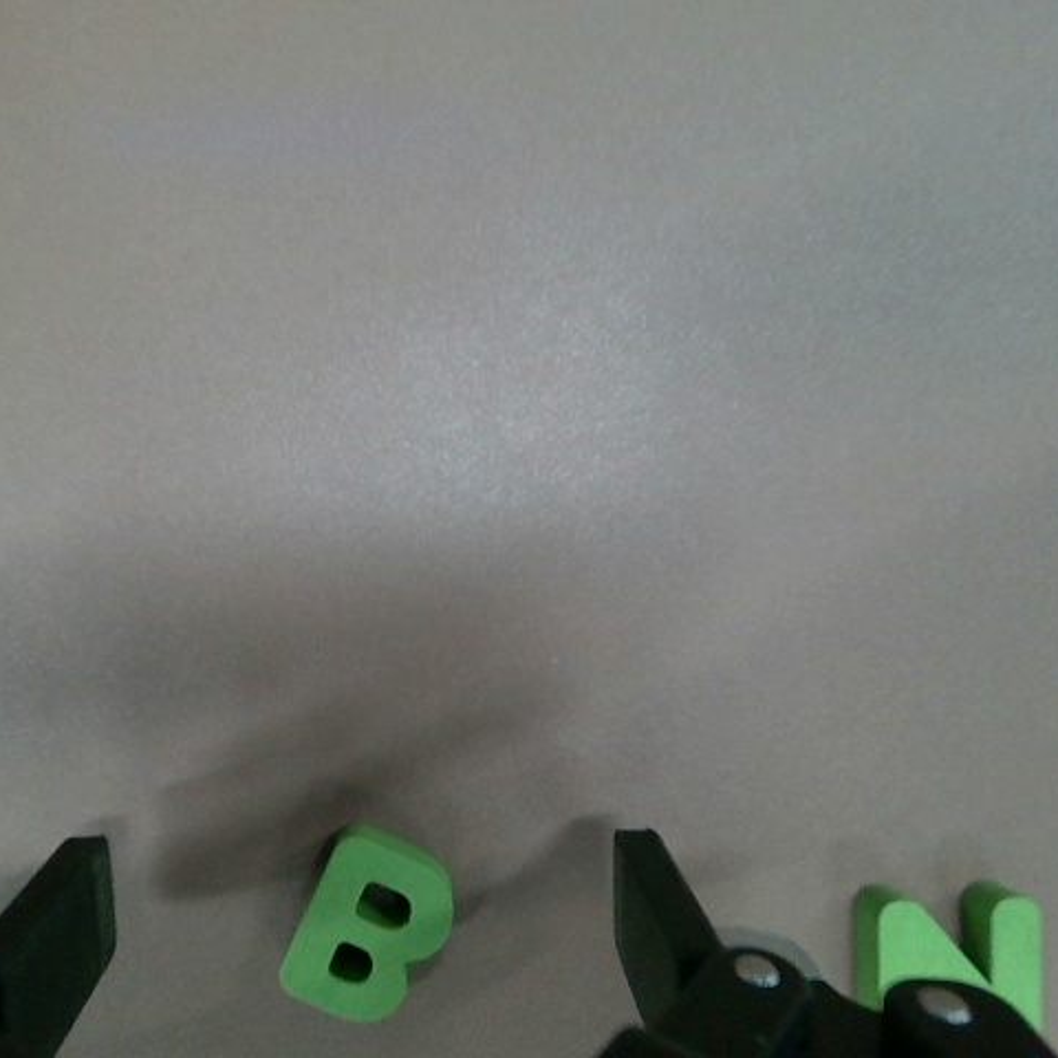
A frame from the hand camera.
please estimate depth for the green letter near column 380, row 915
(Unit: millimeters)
153 mm.
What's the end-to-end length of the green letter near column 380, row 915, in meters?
0.034 m.
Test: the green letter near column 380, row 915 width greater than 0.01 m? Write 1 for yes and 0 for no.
1
